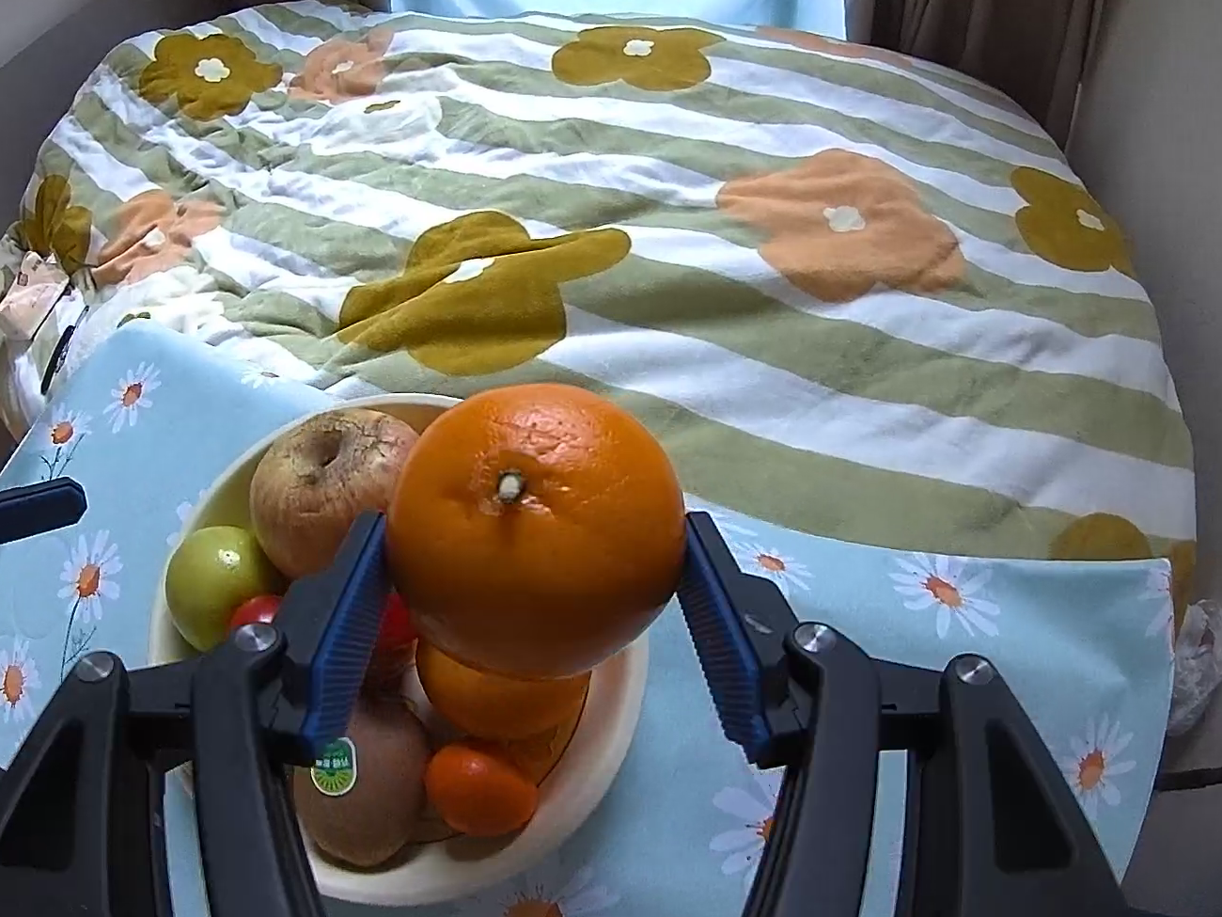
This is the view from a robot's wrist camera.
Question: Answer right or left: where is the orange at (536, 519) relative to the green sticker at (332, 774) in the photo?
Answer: Right

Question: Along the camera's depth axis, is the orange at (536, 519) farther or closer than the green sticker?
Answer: Closer

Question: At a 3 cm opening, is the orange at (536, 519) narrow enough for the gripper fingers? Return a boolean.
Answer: False

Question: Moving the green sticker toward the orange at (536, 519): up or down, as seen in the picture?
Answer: Up

